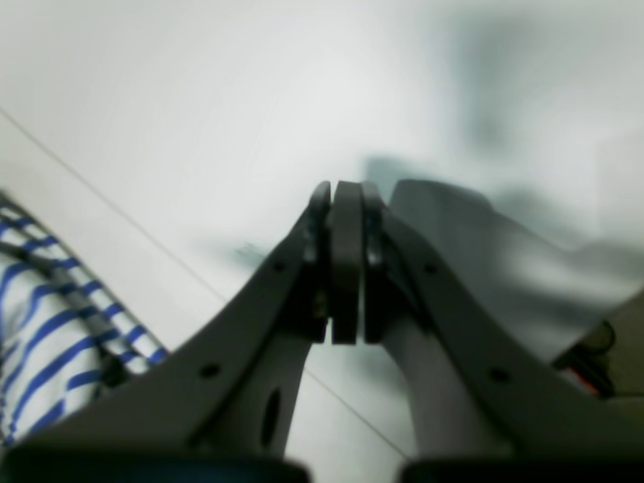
depth at pixel (112,194) = 194 mm
range offset pixel (215,180) behind pixel (429,308) = 96 mm
pixel (259,98) distance from lens = 145 mm
depth order pixel (439,307) vs pixel (133,269) - farther = Pixel (133,269)
camera depth of pixel (80,253) = 218 mm
